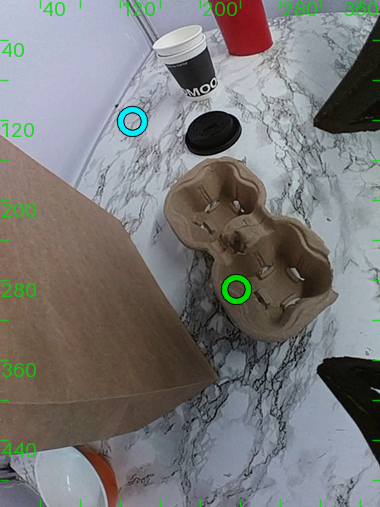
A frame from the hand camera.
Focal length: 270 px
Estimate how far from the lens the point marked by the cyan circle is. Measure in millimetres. 499 mm
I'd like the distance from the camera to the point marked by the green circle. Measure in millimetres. 241 mm
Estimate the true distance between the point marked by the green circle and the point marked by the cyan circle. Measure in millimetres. 431 mm
